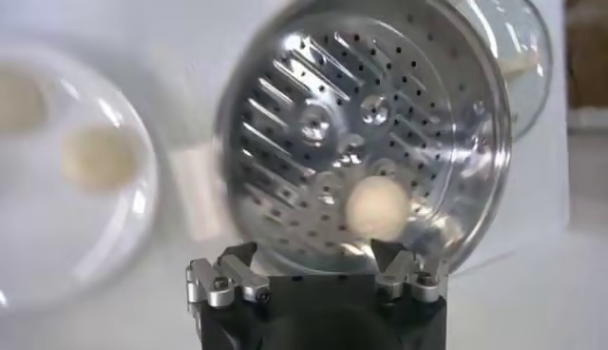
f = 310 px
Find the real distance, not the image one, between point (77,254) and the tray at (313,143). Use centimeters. 34.3 cm.
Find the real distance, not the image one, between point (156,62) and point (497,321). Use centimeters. 78.4 cm.
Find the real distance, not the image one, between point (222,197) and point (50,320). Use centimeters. 35.1 cm.
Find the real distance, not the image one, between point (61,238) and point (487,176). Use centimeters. 52.9 cm.
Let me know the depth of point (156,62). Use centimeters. 41.3 cm.
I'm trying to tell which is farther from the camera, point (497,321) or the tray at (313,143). Point (497,321).
